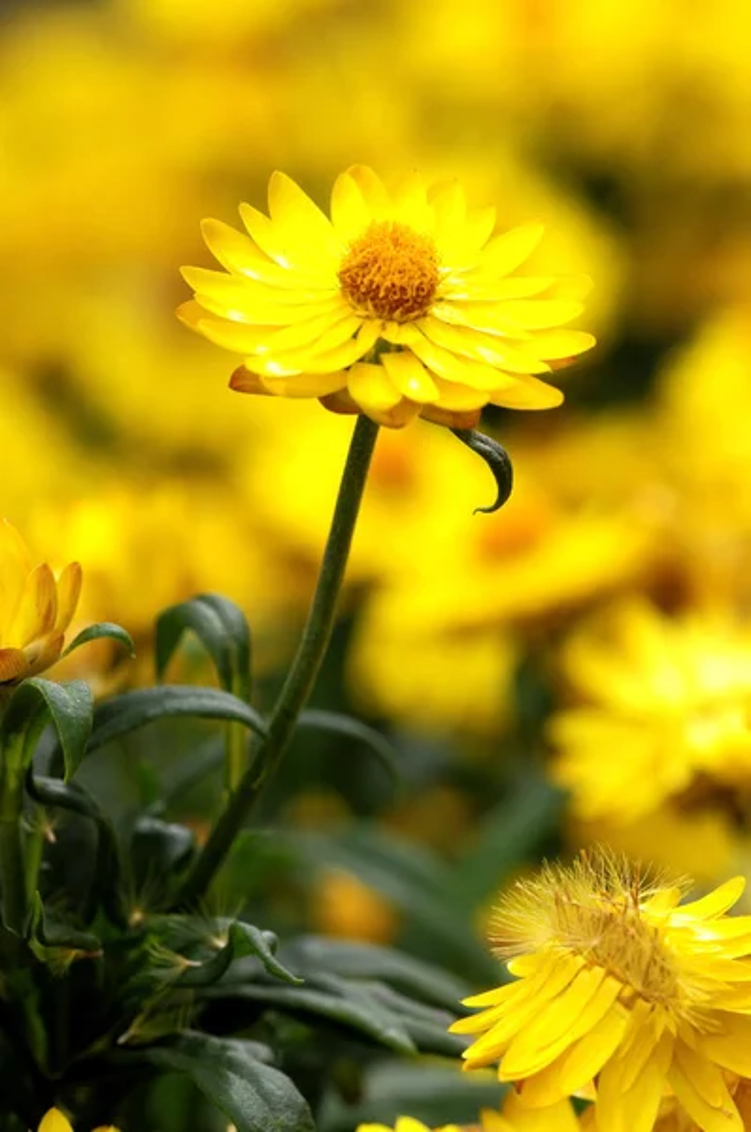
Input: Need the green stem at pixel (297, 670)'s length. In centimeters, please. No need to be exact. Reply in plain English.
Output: The physical length of the green stem at pixel (297, 670) comes to roughly 7 cm.
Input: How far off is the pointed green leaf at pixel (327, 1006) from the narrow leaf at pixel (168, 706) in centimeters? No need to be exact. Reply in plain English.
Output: Going straight from the narrow leaf at pixel (168, 706) to the pointed green leaf at pixel (327, 1006) covers 5 cm.
